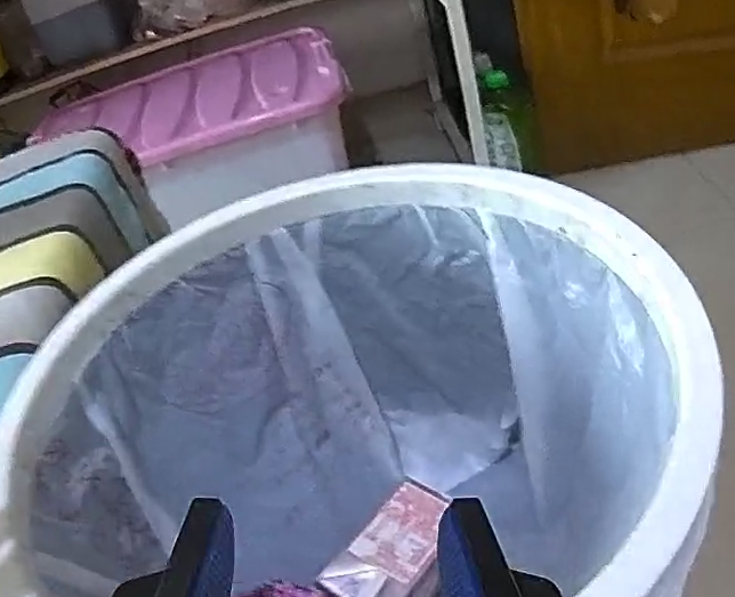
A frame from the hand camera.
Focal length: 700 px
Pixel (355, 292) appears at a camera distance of 33.1 cm.
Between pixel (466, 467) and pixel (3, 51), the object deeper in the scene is pixel (3, 51).
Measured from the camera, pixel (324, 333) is 33.6 cm away.
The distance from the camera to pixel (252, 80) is 101.5 cm.
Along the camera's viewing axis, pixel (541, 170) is 119.2 cm out.
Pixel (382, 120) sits 146.9 cm from the camera.
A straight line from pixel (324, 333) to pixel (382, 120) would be 120.2 cm long.
